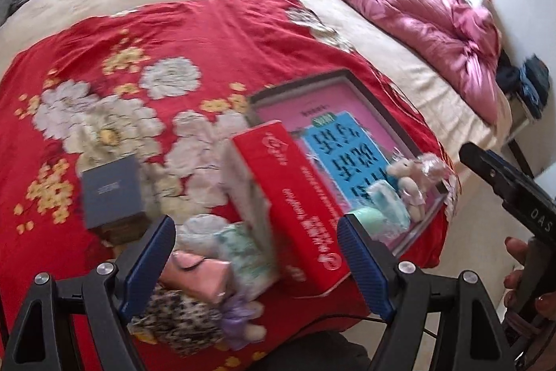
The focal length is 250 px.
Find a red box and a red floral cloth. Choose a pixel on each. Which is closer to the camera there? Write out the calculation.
Red box: pixel (276, 192), depth ≈ 22.6 cm
Red floral cloth: pixel (232, 45), depth ≈ 46.8 cm
Compare the depths: 22.6 < 46.8
Answer: red box
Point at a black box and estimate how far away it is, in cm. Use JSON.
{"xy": [121, 206], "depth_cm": 21.7}
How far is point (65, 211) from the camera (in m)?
0.249
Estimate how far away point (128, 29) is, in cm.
43.9
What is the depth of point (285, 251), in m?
0.212
